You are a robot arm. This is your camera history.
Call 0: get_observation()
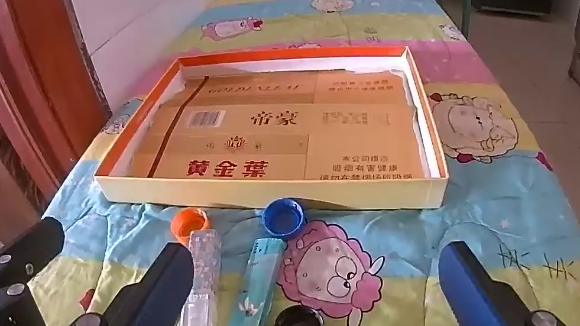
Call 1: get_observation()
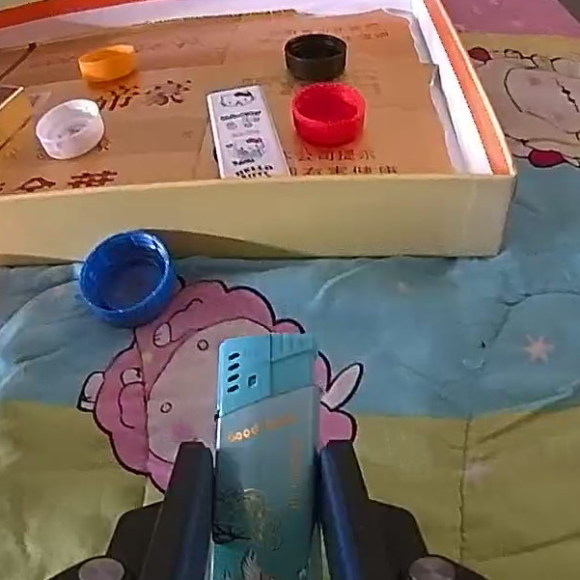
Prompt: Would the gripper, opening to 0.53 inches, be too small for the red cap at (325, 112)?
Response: yes

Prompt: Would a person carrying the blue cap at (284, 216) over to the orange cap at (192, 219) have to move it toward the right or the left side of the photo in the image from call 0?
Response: left

